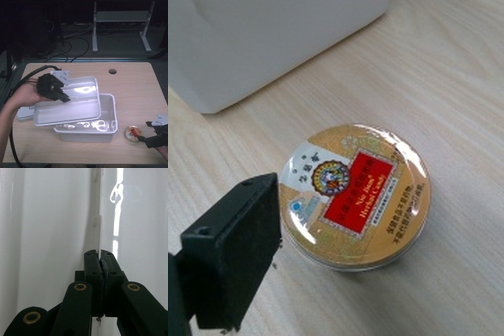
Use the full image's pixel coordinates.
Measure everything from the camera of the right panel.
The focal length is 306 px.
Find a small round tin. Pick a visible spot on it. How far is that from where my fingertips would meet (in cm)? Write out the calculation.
Where the fingertips would meet: pixel (387, 185), depth ≈ 11.2 cm
Small round tin: pixel (356, 193), depth ≈ 13.7 cm
Forward = object depth - fingertip depth = 13.7 - 11.2 = 2.5 cm
Right of the fingertips ≈ -1.2 cm
Down from the fingertips ≈ 0.5 cm
Straight-line distance = √(forward² + right² + down²) = √(2.5² + (-1.2)² + 0.5²) = 2.8 cm
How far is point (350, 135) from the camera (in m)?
0.152
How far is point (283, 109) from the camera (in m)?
0.191
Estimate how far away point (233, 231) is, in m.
0.068
